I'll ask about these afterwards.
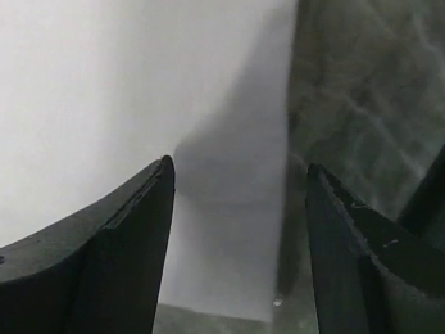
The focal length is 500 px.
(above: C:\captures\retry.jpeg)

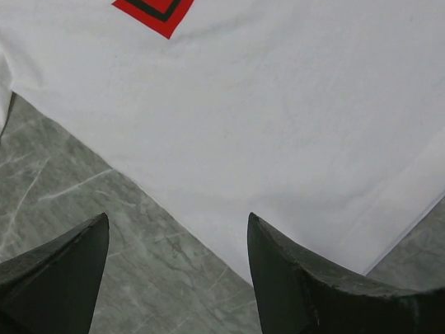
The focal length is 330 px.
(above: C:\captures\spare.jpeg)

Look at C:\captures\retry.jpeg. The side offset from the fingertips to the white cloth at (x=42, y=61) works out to 6.4 cm to the left.
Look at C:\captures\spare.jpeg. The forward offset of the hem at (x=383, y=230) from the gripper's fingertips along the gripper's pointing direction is 3.4 cm.
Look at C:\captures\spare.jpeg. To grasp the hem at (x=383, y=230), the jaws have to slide right.
